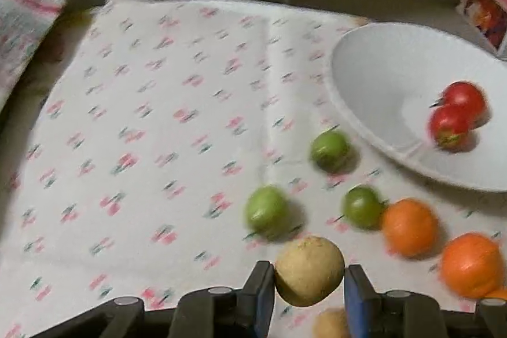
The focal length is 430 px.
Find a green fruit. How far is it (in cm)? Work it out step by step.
Pixel: (364, 208)
Edges: (357, 227), (369, 187)
Size in the image = √((369 − 357)² + (227 − 187)²) = 42 px
True size ≈ 2.7 cm
Distance from the camera = focal length × true size / size in the image = 430 × 2.7 / 42 = 27.6 cm
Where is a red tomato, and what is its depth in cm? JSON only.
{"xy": [451, 121], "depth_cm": 32.9}
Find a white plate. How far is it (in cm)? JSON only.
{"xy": [386, 74], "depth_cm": 38.0}
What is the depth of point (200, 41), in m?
0.40
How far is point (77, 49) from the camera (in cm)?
35.9
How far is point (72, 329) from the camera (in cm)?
8.0
